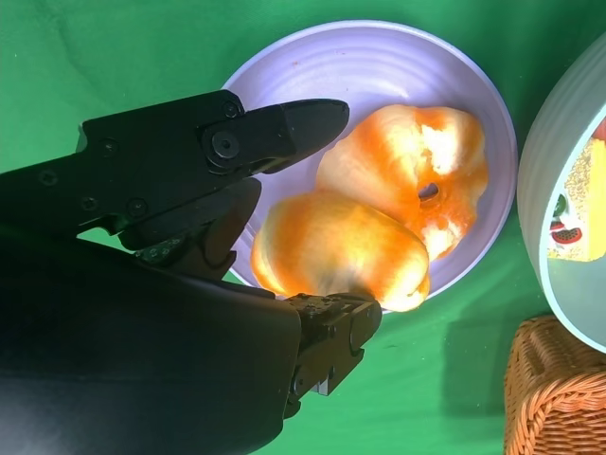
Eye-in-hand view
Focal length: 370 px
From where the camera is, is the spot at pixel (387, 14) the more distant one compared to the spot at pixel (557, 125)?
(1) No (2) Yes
2
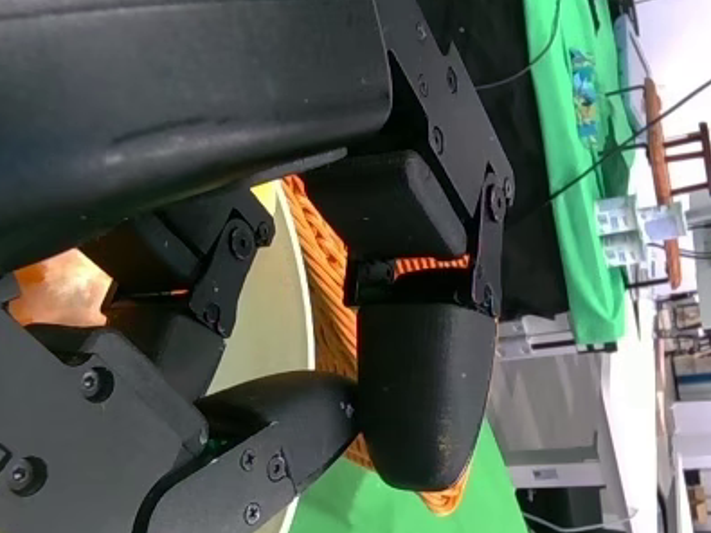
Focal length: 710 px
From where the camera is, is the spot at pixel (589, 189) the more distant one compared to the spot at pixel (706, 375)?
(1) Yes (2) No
2
